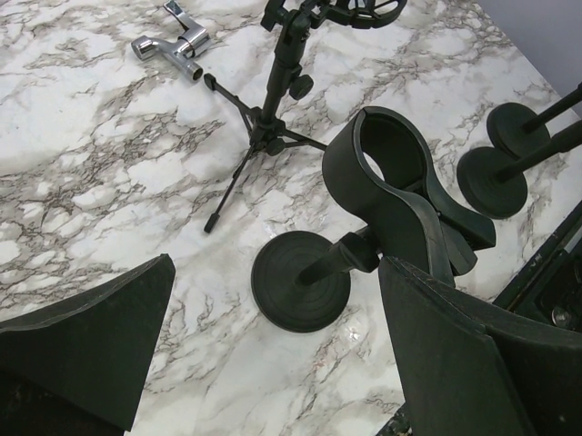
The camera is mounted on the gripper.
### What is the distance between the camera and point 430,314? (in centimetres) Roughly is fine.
10 centimetres from the camera.

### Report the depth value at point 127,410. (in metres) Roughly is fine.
0.11 metres.

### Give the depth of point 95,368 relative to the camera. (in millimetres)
It's about 90 millimetres away.

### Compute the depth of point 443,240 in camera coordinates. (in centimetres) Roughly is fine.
I'd estimate 17 centimetres.

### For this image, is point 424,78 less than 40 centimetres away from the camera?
No.

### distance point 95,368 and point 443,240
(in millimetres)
Just about 150 millimetres.

